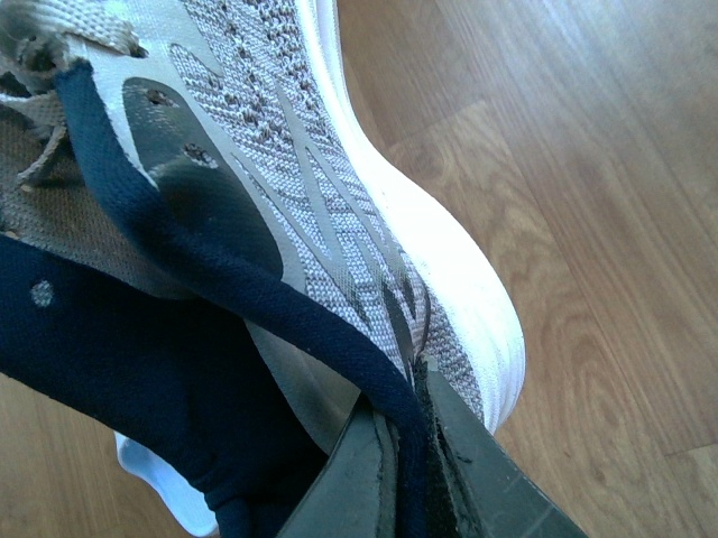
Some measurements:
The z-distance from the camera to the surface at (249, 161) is 9.8 centimetres.
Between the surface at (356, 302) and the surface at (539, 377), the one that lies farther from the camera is the surface at (539, 377).
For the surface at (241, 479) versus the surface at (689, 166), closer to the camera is the surface at (241, 479).
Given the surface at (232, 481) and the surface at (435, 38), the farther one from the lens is the surface at (435, 38).
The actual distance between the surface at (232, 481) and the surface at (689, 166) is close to 43.0 centimetres.
